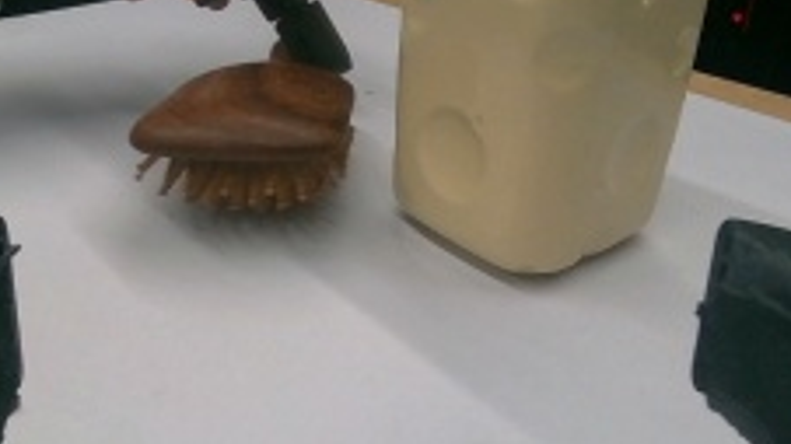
i wonder if the brown wooden brush near 246,131 is wider than 40 mm
Write 1 for yes and 0 for no. 1
How much distance separates the camera from the cup near 554,5? A rough figure will do. 220 mm
Find the real distance, not the image one, between the cup near 554,5 and the brown wooden brush near 246,131. A rough figure will do. 116 mm
In this picture, how far from the camera is the brown wooden brush near 246,131? A rough figure will do. 282 mm
